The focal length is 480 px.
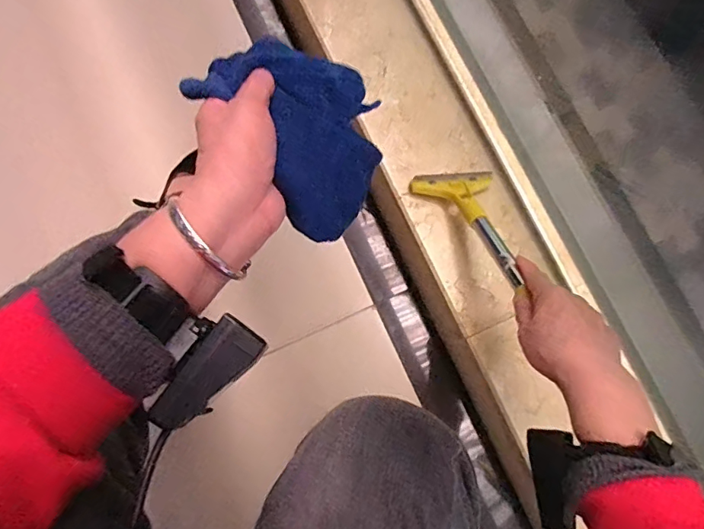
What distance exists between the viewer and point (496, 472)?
61.4 cm

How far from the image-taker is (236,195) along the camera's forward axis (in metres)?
0.272

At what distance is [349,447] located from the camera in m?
0.324

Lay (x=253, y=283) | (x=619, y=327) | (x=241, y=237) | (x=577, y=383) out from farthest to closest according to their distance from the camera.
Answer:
1. (x=253, y=283)
2. (x=619, y=327)
3. (x=577, y=383)
4. (x=241, y=237)

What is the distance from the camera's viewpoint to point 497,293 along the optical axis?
568mm

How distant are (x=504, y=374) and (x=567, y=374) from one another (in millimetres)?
206

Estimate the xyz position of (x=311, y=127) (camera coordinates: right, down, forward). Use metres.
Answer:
(-0.030, -0.099, 0.346)

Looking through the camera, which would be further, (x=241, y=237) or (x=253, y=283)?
(x=253, y=283)

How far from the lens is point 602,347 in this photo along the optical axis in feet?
1.237

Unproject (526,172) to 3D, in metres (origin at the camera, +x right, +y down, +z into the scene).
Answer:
(0.214, -0.113, 0.591)

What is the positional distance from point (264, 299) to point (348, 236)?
14.6 cm

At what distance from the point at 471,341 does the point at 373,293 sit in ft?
0.569

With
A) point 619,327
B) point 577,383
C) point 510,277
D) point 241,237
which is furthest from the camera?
point 619,327

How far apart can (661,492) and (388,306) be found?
43.4cm

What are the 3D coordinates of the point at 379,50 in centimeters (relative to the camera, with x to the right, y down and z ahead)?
(3.4, -27.6, 62.1)

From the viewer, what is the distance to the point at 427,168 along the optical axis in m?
0.600

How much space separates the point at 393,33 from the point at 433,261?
303mm

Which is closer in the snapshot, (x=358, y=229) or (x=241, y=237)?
(x=241, y=237)

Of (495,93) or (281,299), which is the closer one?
(495,93)

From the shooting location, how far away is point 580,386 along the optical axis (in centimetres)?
34.4

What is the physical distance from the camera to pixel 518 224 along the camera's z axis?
0.582m

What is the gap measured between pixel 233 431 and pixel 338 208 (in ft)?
1.366

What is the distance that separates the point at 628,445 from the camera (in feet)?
1.007
